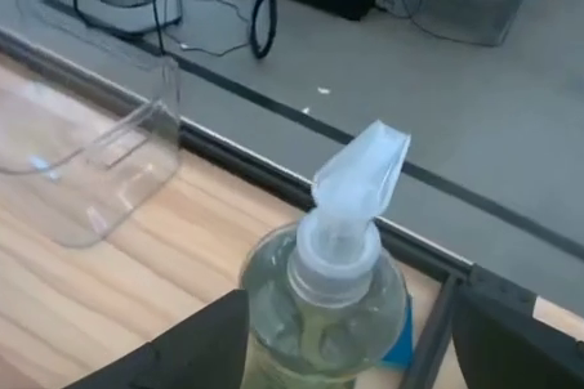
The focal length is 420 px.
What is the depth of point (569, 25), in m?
2.672
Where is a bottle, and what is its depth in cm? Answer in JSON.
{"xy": [321, 278], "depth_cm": 12.6}
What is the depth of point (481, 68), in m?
2.251
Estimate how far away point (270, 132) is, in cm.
175.0
